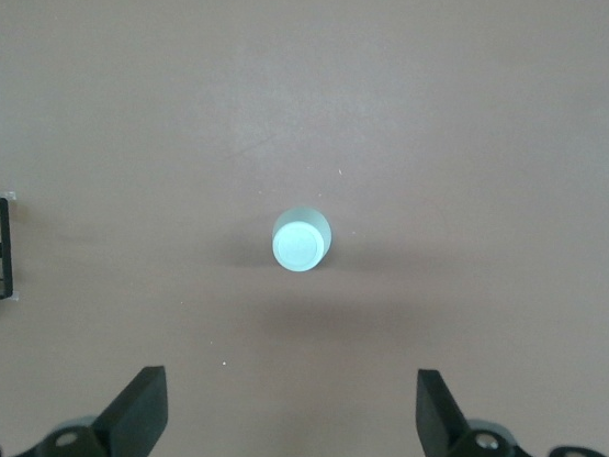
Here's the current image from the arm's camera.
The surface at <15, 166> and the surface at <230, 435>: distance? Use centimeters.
~45.5cm
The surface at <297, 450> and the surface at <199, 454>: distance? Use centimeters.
~13.8cm
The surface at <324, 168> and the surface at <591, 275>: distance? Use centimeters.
~38.0cm
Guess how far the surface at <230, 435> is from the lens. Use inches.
23.4in from the camera.
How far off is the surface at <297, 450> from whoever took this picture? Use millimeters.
Its depth is about 592mm.
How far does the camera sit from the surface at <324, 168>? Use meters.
Roughly 0.538m from the viewpoint.
